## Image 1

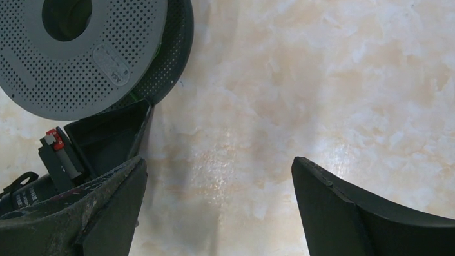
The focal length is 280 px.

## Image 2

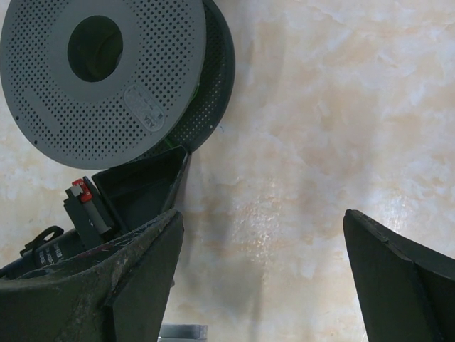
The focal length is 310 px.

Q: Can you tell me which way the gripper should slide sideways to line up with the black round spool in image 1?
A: Left
